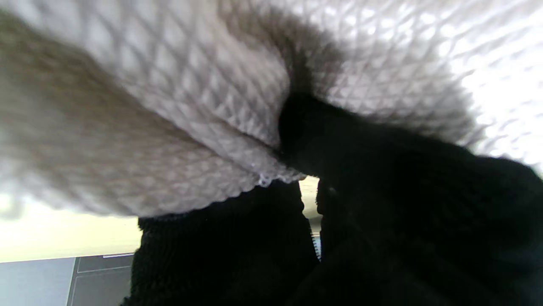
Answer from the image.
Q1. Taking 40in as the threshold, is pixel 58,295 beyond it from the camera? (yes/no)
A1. No

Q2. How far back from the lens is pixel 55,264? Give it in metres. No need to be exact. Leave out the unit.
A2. 0.44

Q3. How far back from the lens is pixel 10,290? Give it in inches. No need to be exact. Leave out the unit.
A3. 16

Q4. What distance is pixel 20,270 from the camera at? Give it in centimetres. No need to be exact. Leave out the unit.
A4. 41

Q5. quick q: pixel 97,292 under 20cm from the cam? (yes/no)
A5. No

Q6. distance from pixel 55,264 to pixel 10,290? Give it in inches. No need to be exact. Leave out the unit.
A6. 3

